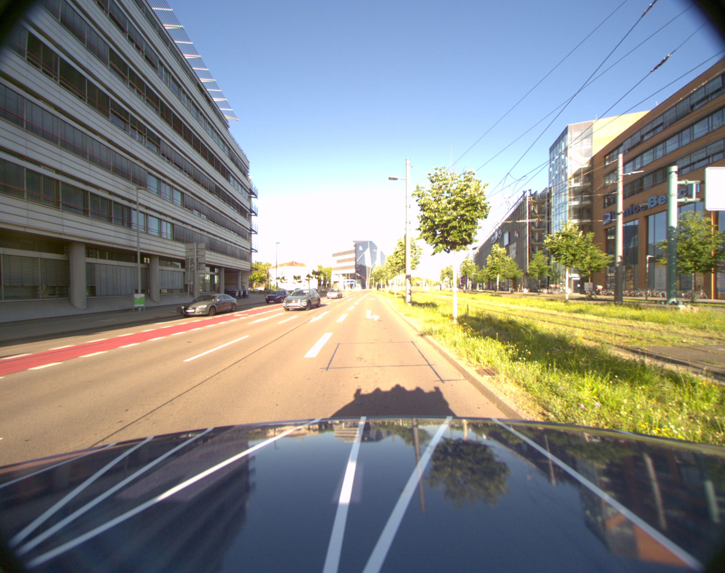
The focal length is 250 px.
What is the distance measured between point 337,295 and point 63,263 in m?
25.0

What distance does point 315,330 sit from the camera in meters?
10.0

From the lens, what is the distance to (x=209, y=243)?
28294 mm

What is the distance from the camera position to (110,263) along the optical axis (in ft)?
56.5

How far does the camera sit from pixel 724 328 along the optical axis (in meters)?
8.92

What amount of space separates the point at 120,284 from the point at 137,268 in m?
1.90

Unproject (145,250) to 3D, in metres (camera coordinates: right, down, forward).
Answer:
(-16.26, -2.89, 18.98)

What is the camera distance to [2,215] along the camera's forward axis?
35.8 ft

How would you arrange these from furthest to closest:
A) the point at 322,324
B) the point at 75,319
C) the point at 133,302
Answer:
the point at 133,302
the point at 75,319
the point at 322,324

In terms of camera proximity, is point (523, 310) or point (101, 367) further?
point (523, 310)

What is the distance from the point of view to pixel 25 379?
5.27 meters

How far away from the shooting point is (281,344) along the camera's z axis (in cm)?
769

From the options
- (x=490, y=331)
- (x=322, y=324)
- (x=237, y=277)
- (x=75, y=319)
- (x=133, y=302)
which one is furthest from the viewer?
(x=237, y=277)

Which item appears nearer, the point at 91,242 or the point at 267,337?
the point at 267,337

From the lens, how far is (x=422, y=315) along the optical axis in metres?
12.3

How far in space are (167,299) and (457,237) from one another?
81.7 feet

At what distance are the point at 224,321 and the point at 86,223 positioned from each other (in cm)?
982

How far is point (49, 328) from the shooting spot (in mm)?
11689

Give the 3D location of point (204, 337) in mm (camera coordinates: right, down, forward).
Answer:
(-5829, 1767, 9304)

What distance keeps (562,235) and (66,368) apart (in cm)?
2673

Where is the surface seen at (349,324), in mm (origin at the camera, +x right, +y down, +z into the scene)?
(-632, 1566, 11236)

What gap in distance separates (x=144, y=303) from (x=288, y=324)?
1348cm
